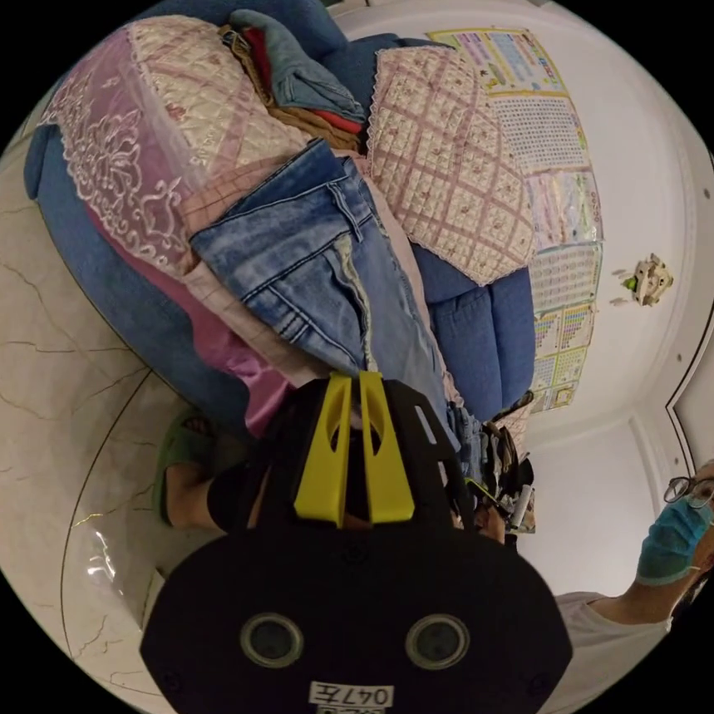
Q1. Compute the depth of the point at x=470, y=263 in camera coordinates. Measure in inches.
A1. 37.4 inches

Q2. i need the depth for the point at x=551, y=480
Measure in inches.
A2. 93.2 inches

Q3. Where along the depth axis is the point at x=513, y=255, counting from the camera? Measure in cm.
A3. 95.4 centimetres

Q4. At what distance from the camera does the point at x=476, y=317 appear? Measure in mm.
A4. 1159 millimetres

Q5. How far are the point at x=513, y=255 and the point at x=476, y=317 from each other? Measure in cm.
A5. 37.9 centimetres

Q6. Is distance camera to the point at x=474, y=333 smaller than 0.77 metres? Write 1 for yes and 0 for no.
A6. 0

